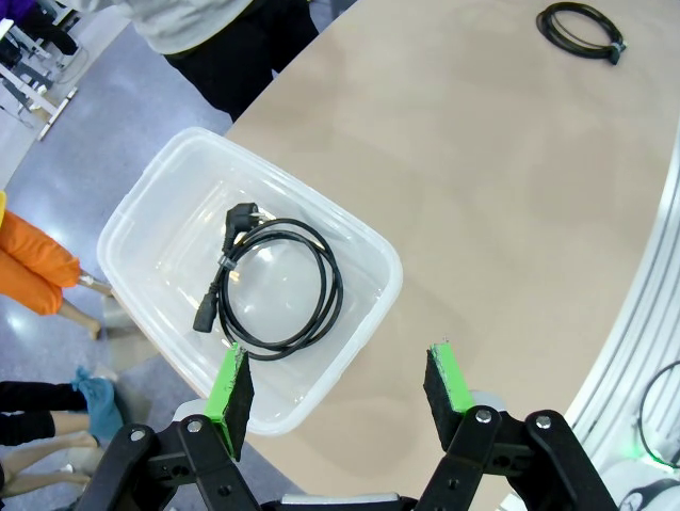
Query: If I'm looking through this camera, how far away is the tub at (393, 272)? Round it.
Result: Maybe 33 cm.
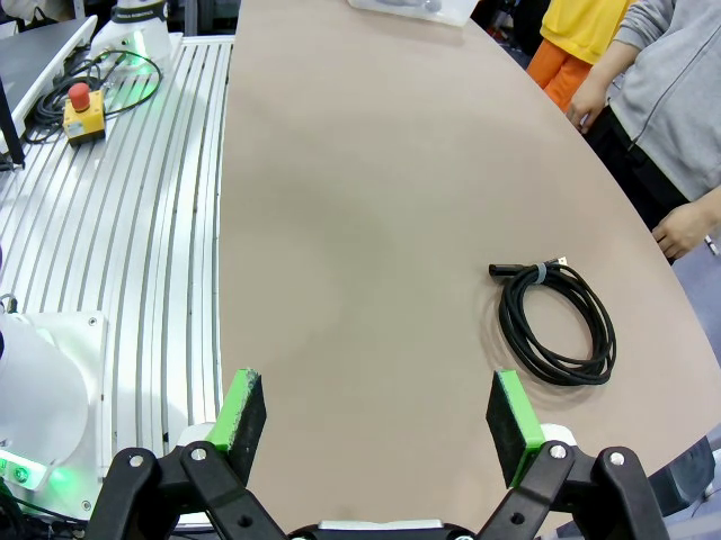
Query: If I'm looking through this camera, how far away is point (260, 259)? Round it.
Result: Maybe 35 cm.
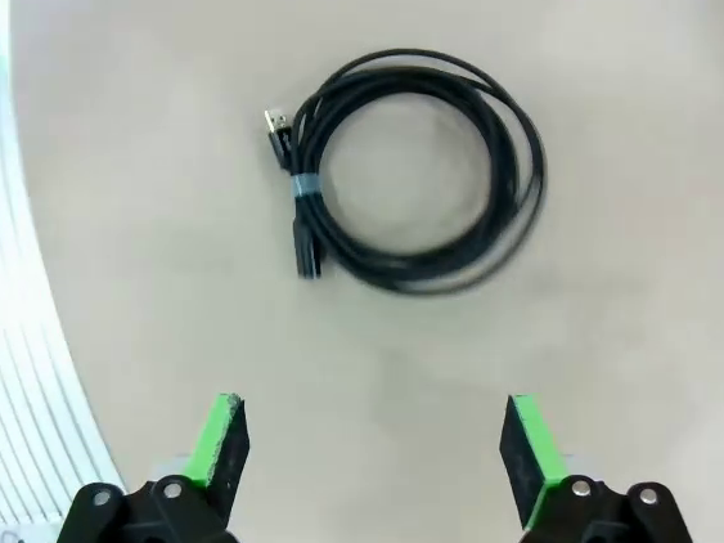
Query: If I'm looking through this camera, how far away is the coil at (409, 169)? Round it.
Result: Maybe 26 cm.
